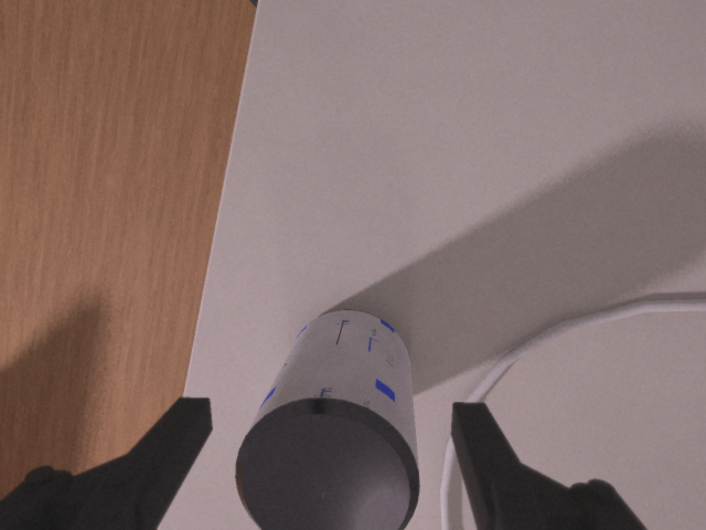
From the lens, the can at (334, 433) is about 17.2 centimetres away.
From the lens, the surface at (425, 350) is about 27.9 centimetres away.
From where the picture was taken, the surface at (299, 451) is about 17.5 centimetres away.
